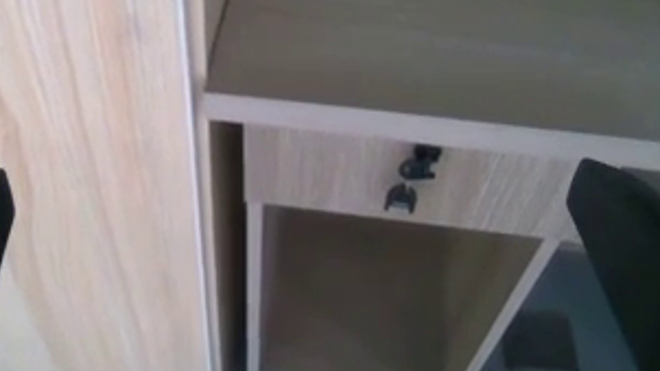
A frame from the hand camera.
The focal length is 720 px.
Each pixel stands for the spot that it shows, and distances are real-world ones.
Pixel (606, 348) and pixel (554, 31): distance? No need to be exact. -> 0.78 meters.
Give the depth of pixel (554, 31) relative to the camera. No need to be exact. -> 0.62 meters.
Does pixel (317, 339) or pixel (283, 97) sit farther from the camera? -> Pixel (317, 339).
what depth is pixel (46, 361) at
No need to be exact. -> 0.95 meters.
Depth reading at pixel (597, 33)? No need to be exact. -> 0.63 meters.
How much distance lies between pixel (46, 361) and pixel (317, 339), point to point? No need to be exact. -> 0.39 meters.
At what distance from the camera does pixel (606, 348) appear? No need to be exact. -> 1.24 meters.
